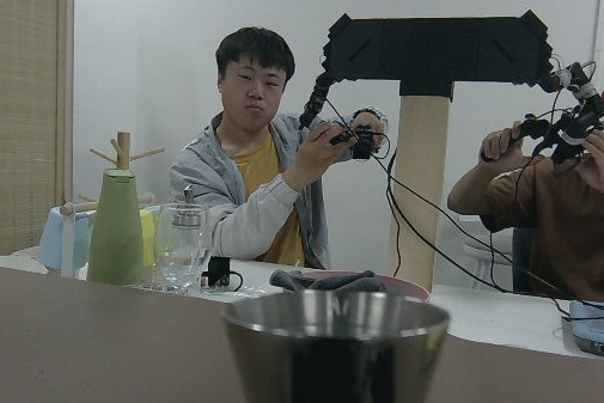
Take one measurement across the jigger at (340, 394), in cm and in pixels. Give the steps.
Real size ≈ 7.9 cm
Edges: (244, 394), (425, 394)
Size in the image = 425 - 244 = 181 px
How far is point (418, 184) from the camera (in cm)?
112.6
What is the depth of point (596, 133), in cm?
115.1
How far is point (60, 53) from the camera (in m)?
1.921
